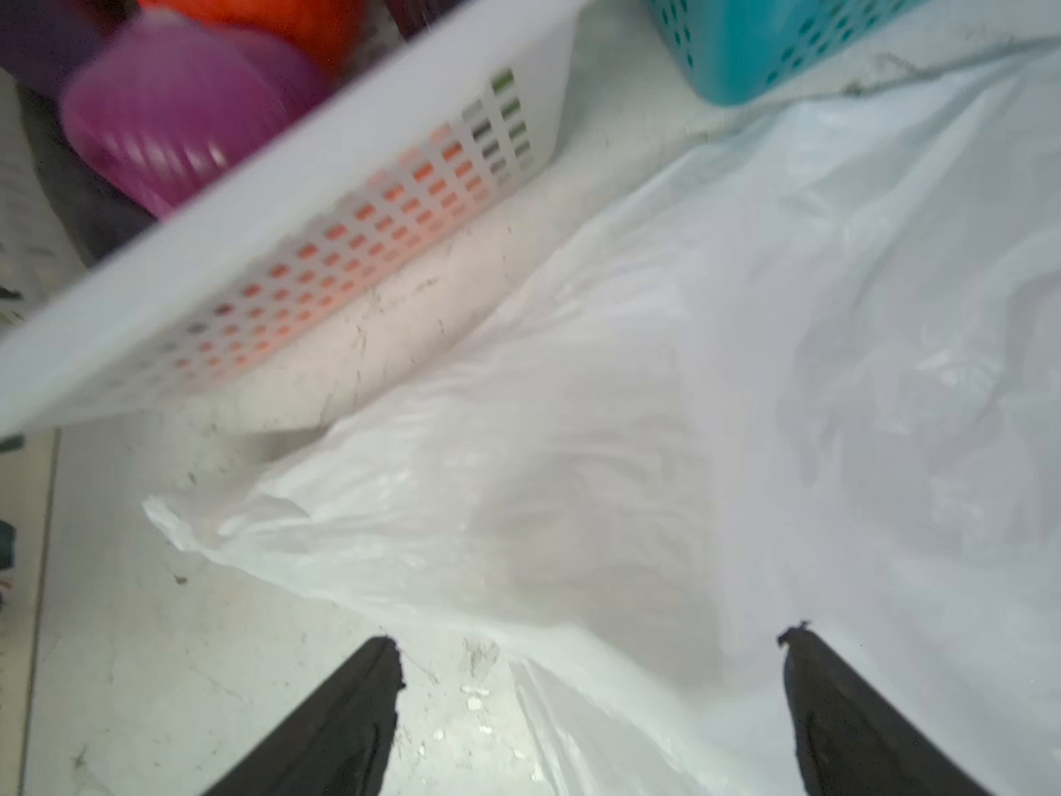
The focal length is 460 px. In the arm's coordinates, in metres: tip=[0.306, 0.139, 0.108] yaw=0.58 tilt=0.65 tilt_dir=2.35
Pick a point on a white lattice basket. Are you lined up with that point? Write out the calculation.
White lattice basket: at (64, 344)
Going straight down, the gripper lands at: (611, 571)
Gap right in the picture ≈ -0.105 m
Gap up in the picture ≈ 0.060 m
Picture right, in the arm's axes = (cos(yaw), sin(yaw)) = (cos(0.58), sin(0.58)) = (0.836, 0.548)
Picture up, in the arm's axes = (-sin(yaw), cos(yaw)) = (-0.548, 0.836)
Move = gap right × picture right + gap up × picture up = -0.105 × (0.836, 0.548) + 0.060 × (-0.548, 0.836) = (-0.121, -0.007) m
New position = tip + move = (0.306, 0.139) + (-0.121, -0.007) = (0.185, 0.132) m
Distance to move = √((-0.121)² + (-0.007)²) = 0.121 m
Lined up (within 0.02 m)? 0.121 ≥ 0.02, so no
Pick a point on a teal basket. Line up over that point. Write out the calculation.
Teal basket: at (739, 43)
Going straight down, the gripper lands at: (611, 571)
Gap right in the picture ≈ 0.048 m
Gap up in the picture ≈ 0.167 m
Picture right, in the arm's axes = (cos(yaw), sin(yaw)) = (cos(0.58), sin(0.58)) = (0.836, 0.548)
Picture up, in the arm's axes = (-sin(yaw), cos(yaw)) = (-0.548, 0.836)
Move = gap right × picture right + gap up × picture up = 0.048 × (0.836, 0.548) + 0.167 × (-0.548, 0.836) = (-0.051, 0.166) m
New position = tip + move = (0.306, 0.139) + (-0.051, 0.166) = (0.255, 0.305) m
Distance to move = √((-0.051)² + 0.166²) = 0.174 m
Already lined up (within 0.02 m)? 0.174 ≥ 0.02, so no
